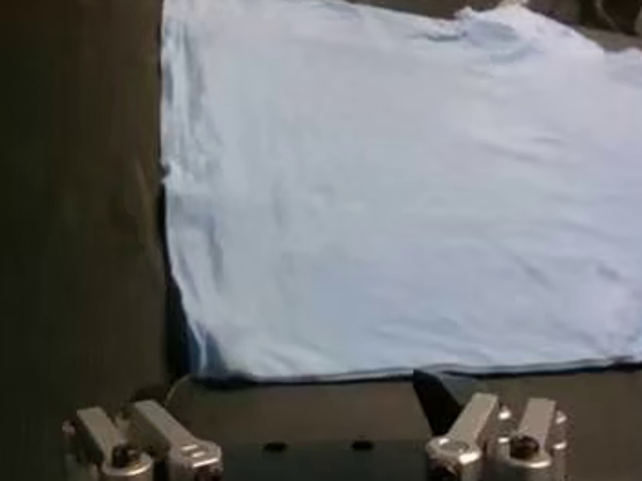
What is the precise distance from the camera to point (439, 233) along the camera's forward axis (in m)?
0.364

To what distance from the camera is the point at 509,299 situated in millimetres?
336

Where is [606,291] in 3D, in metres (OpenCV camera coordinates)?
(0.168, 0.030, 0.366)

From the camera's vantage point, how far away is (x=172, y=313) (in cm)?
27.1

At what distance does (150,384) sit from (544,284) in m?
0.231

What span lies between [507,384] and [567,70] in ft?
1.493

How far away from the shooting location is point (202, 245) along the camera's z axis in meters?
0.297

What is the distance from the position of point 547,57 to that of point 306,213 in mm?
430

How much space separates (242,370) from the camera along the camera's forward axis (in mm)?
247

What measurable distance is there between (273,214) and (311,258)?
0.123 ft

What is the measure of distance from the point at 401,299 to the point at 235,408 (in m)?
0.111

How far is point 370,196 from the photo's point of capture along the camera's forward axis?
1.226 ft

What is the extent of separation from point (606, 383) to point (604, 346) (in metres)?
0.025

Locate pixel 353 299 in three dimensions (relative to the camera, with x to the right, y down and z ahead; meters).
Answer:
(0.016, 0.029, 0.299)

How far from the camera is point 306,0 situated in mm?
591

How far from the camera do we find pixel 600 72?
25.90 inches

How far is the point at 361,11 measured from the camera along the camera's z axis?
0.606m

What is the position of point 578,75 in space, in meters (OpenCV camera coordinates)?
(0.264, -0.169, 0.632)
